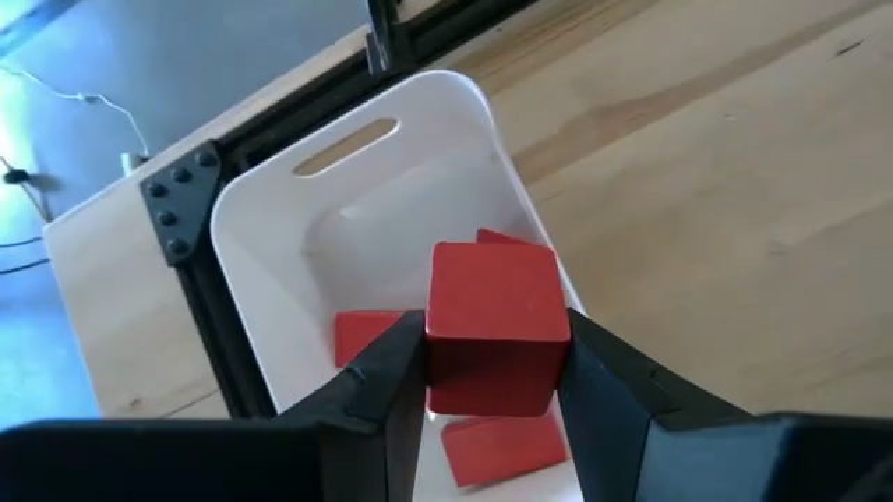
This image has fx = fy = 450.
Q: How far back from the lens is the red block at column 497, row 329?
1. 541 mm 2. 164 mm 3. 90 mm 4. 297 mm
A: 3
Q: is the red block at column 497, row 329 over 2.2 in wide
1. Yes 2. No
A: 2
